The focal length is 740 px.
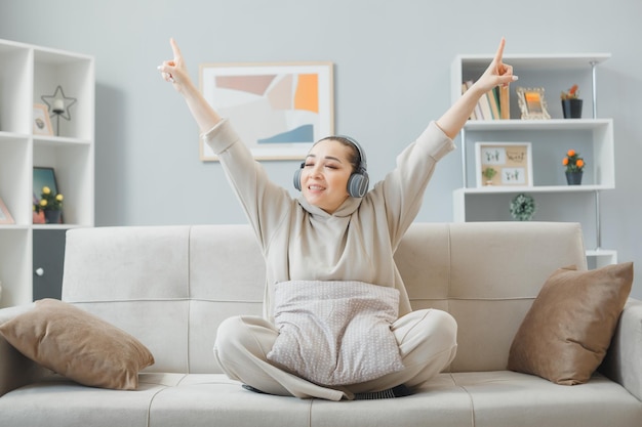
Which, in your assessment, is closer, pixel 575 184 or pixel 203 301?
pixel 203 301

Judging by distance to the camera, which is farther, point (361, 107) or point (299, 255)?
point (361, 107)

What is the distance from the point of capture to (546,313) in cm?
215

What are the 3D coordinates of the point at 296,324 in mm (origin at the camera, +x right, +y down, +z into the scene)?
(-64, 296, 1967)

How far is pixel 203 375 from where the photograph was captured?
2.29 meters

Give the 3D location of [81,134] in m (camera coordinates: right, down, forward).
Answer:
(-1.25, -0.41, 3.86)

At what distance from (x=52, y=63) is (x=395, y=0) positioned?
1860 millimetres

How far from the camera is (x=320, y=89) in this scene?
3934 millimetres

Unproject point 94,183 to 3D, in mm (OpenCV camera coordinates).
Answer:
(-1228, -161, 4000)

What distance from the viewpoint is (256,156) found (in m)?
3.94

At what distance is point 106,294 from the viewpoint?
240 cm

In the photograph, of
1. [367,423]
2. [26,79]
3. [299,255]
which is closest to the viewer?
[367,423]

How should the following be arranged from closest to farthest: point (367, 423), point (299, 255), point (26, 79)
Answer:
point (367, 423), point (299, 255), point (26, 79)

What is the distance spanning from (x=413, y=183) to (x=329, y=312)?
0.49 m

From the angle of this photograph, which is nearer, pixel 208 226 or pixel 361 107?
pixel 208 226

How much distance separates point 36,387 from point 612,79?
328 centimetres

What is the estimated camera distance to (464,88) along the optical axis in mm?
3762

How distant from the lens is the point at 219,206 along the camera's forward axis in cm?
397

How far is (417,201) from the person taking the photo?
221cm

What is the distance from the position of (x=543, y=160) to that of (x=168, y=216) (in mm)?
2037

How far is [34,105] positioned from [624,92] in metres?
3.10

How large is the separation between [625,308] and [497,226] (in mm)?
527

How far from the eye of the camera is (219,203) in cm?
397
